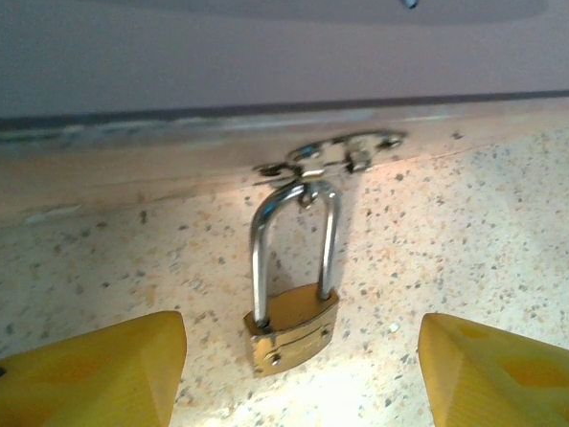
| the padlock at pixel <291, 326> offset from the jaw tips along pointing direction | 1.2 cm. |
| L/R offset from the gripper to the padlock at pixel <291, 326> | 0.3 cm left. |
